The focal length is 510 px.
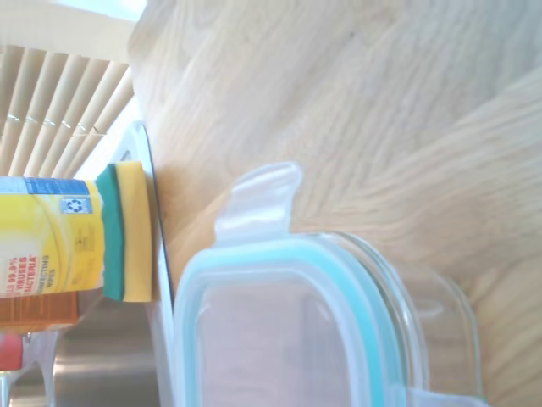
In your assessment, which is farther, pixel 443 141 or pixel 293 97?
pixel 293 97

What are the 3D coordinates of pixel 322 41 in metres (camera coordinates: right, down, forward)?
(0.021, -0.079, 0.243)

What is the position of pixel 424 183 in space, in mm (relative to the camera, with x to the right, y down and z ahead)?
(56, -9, 195)

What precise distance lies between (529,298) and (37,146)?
26.89 inches

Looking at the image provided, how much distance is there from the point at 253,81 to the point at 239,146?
3.9 cm

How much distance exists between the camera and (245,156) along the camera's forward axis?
29.9cm

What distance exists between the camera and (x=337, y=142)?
0.235m

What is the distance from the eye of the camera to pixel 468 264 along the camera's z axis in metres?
0.180

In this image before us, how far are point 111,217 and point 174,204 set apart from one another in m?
0.052

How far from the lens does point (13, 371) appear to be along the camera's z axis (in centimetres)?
84.8

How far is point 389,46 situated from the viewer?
0.209 metres

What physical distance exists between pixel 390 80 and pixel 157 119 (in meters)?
0.243

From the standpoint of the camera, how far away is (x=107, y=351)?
0.500 metres

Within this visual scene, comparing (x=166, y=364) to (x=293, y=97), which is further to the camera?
(x=166, y=364)

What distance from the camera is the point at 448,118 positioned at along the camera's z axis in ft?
0.612

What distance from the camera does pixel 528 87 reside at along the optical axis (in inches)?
6.42

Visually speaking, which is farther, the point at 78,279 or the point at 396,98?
the point at 78,279

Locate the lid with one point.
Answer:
(279, 339)
